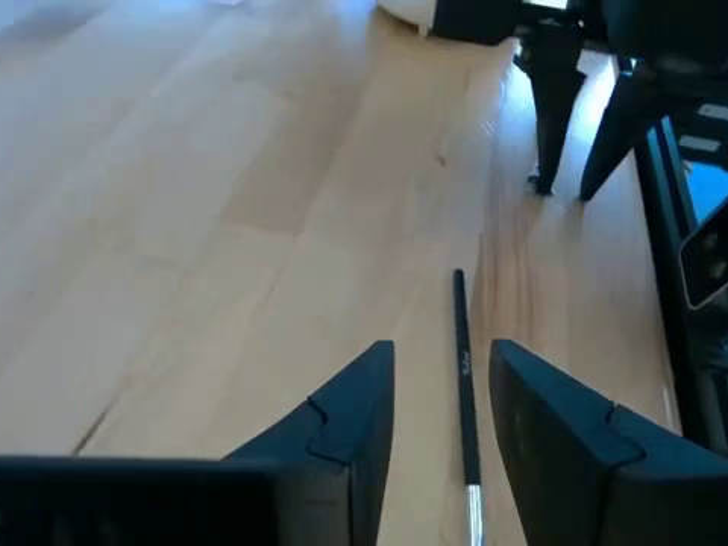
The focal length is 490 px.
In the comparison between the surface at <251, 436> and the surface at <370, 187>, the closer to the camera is the surface at <251, 436>.
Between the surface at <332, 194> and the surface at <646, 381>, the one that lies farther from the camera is the surface at <332, 194>.
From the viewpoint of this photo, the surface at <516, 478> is 85 mm away.
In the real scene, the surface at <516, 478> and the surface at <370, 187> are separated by 227 mm, point to point.
